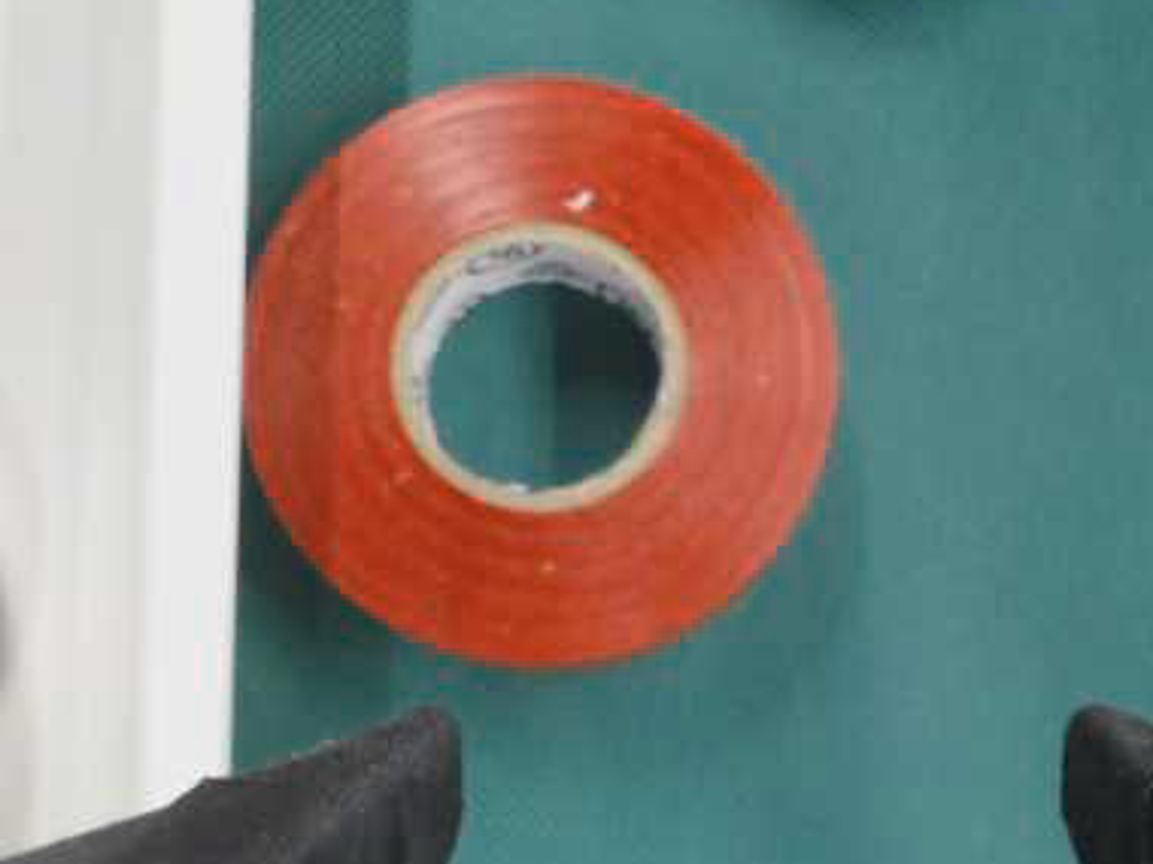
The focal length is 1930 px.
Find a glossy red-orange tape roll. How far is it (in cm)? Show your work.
Location: (490, 189)
Edges: (543, 77), (543, 665)
Size in pixels = 665 - 77 = 588 px
Actual size ≈ 7.4 cm
Depth = focal length * actual size / size in pixels = 1930 * 7.4 / 588 = 24.3 cm
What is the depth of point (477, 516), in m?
0.238
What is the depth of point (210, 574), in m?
0.213
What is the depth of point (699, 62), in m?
0.263
